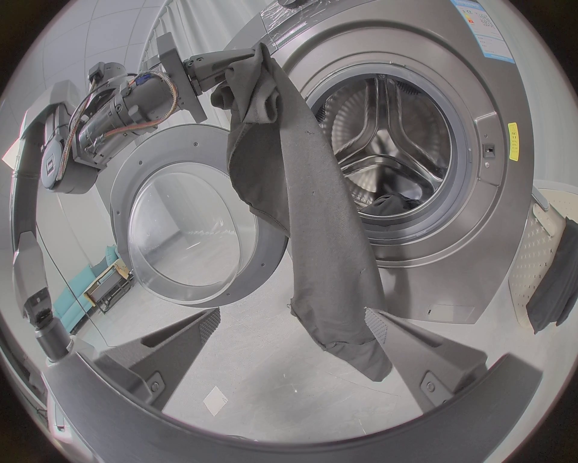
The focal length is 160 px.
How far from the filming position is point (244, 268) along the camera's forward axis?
1.213 ft

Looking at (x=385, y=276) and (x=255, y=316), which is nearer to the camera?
(x=385, y=276)

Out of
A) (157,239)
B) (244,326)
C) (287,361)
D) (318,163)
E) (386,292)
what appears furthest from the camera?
(244,326)

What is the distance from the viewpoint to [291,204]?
0.542 feet

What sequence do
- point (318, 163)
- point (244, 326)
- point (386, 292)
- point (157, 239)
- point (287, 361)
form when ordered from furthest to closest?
point (244, 326) > point (287, 361) > point (386, 292) > point (157, 239) > point (318, 163)

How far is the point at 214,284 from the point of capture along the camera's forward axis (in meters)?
0.379

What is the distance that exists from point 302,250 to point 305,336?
1.452 feet

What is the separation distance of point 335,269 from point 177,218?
33.4cm

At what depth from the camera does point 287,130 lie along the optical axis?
13.5cm

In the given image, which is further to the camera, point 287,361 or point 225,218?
point 287,361

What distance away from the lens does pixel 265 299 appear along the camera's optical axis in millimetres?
691

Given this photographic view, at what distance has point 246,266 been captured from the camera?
0.369 metres

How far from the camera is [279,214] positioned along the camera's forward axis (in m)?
0.216

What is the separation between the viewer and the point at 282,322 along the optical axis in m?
0.556

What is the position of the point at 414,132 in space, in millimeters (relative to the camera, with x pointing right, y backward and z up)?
(371, -339, 293)

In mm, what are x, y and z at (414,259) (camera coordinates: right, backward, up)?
(261, -272, -59)

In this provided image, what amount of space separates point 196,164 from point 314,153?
25.6cm

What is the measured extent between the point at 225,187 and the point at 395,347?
13.42 inches

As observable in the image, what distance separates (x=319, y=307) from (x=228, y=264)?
0.242 meters

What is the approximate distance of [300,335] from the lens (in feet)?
1.586

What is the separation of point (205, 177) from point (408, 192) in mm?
618

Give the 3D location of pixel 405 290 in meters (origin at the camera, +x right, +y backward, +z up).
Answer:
(0.286, -0.317, -0.147)

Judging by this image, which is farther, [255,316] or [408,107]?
[255,316]
